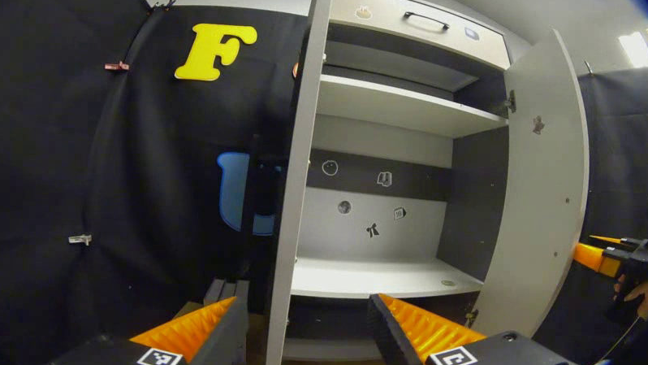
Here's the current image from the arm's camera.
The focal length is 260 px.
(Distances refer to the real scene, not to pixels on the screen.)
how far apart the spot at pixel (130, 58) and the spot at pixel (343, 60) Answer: Somewhere around 77.5 cm.
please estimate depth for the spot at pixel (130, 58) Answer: Estimated at 65.3 cm.
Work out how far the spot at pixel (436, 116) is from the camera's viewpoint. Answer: The spot at pixel (436, 116) sits about 58.5 cm away.
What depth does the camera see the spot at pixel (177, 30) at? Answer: 73.0 cm from the camera.
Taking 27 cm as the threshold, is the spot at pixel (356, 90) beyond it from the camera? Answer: yes
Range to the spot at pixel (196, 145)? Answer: Approximately 80.4 cm.
